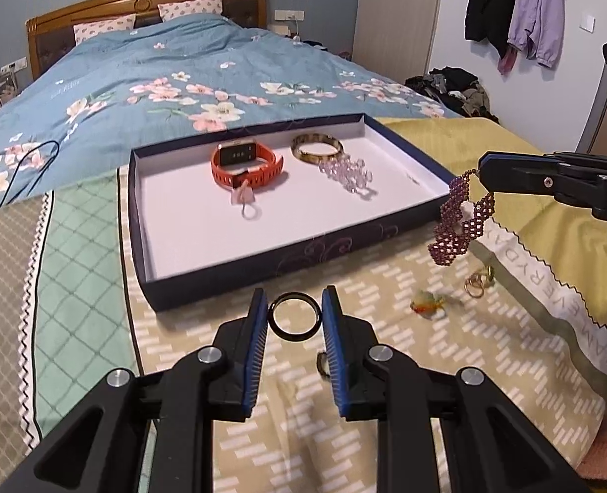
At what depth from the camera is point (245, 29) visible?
5.107 feet

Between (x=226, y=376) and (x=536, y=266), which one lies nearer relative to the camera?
(x=226, y=376)

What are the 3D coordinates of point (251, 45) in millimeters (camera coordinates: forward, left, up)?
(1365, 273, 1074)

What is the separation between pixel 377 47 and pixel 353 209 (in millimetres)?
2460

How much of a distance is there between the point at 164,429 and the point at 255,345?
4.1 cm

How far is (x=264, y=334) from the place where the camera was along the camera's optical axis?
0.105 m

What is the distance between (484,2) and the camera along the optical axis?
1030mm

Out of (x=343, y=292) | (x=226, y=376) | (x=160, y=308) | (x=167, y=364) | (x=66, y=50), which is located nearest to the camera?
(x=226, y=376)

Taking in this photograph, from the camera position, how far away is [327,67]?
3.435ft

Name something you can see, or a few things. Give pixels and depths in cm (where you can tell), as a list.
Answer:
- black ring [295, 319]
- tray [211, 269]: 17.9 cm
- orange-green trinket [429, 303]: 20.2 cm
- purple beaded bracelet [461, 222]
- bedspread [240, 449]: 13.2 cm

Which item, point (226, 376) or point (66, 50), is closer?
point (226, 376)

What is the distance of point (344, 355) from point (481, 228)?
0.129m

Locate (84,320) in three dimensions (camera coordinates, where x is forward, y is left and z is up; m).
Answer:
(0.168, 0.151, -0.056)

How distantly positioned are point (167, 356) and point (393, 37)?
252.0 cm

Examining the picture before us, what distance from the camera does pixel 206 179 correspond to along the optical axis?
0.956ft

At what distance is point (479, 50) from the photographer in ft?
4.349

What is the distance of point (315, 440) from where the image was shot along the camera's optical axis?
0.459ft

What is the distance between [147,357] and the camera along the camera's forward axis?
0.529 ft
